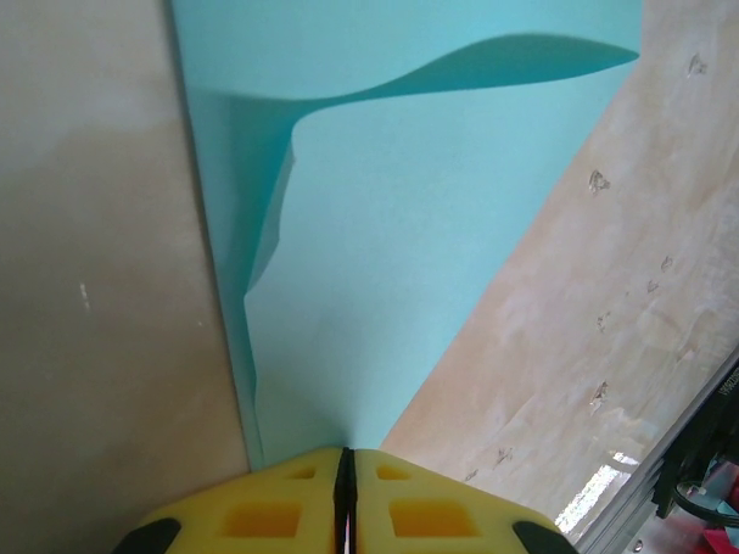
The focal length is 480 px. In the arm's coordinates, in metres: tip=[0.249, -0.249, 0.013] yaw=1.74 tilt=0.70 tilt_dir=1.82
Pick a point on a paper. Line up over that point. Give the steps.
Paper: pixel (382, 143)
Spot straight below the gripper: (341, 467)
Error right in the image ≈ 0.004 m
Error up in the image ≈ 0.061 m
Image right, in the arm's axes = (cos(yaw), sin(yaw)) = (cos(1.74), sin(1.74)) = (-0.168, 0.986)
Image up, in the arm's axes = (-sin(yaw), cos(yaw)) = (-0.986, -0.168)
Move = error right × image right + error up × image up = 0.004 × (-0.168, 0.986) + 0.061 × (-0.986, -0.168) = (-0.061, -0.006) m
New position = tip + move = (0.249, -0.249) + (-0.061, -0.006) = (0.188, -0.255) m
Length of the move = √((-0.061)² + (-0.006)²) = 0.061 m
Lined up before the move (within 0.02 m)? 0.061 ≥ 0.02, so no
